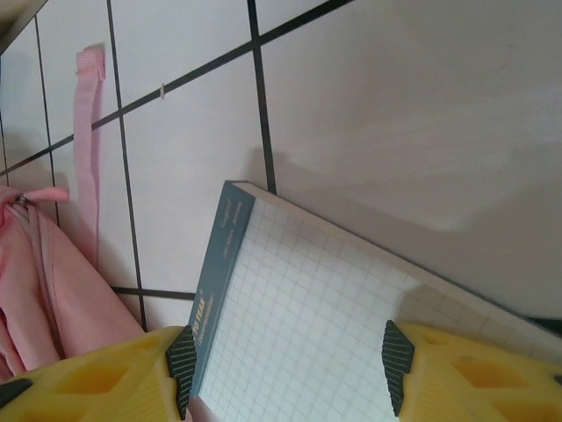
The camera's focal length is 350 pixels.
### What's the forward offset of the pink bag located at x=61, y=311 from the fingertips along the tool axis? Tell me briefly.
7.5 cm in the pointing direction.

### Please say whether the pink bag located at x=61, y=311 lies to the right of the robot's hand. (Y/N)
N

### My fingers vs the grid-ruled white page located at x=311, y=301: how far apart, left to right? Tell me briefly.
0.8 cm to the right, approximately.

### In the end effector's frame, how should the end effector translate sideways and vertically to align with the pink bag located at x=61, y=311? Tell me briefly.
You'd move 12.1 cm to the left and 5.7 cm down.

